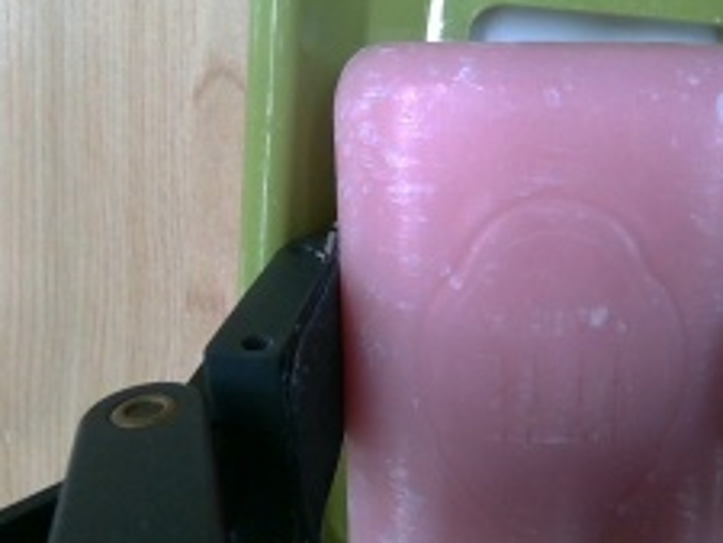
Operator: How much distance separates the camera from the green soap dish near 306,81, in mm? Return JSON.
Robot: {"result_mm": 93}
Operator: I want the one farther from the camera, the point at 621,232 or the point at 88,159. Return JSON.
Robot: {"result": "point at 88,159"}
Operator: How far is the point at 184,69 from where the picture was taken, in mm? Return JSON.
Robot: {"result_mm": 132}
Operator: Estimate the real-world distance between the point at 435,387 and the green soap dish near 306,81. [mm] Return JSON.
Robot: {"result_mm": 44}
Operator: Estimate the camera's range to the point at 647,461. [mm] Return JSON.
Robot: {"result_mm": 71}
